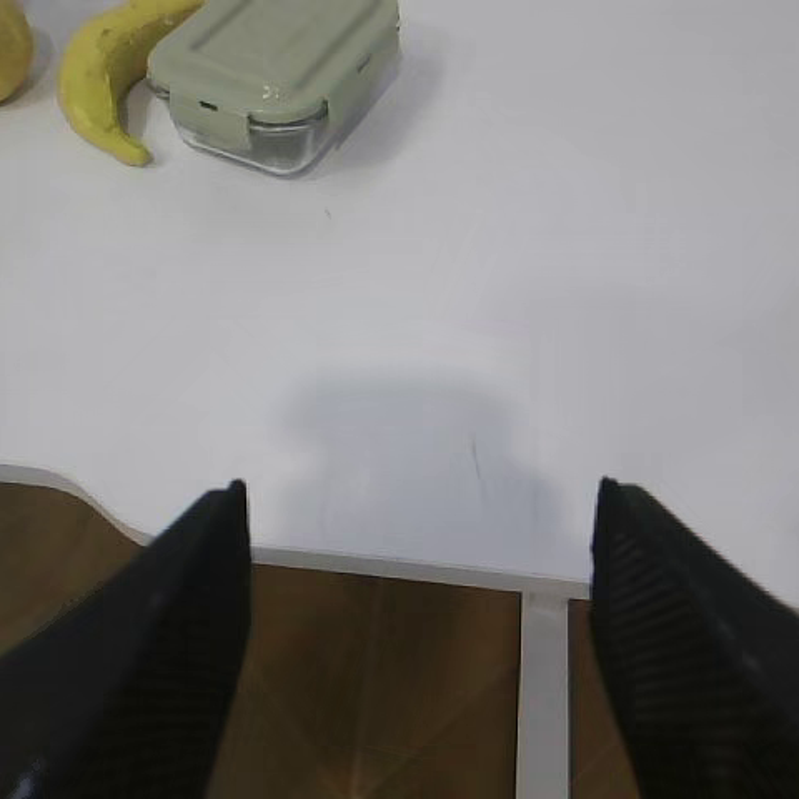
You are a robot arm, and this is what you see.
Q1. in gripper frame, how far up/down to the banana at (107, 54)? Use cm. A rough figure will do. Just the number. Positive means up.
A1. 4

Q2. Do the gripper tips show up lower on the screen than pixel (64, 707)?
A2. no

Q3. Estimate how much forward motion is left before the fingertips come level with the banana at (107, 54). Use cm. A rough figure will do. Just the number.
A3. 41

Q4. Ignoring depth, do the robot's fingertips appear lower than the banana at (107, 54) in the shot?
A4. yes

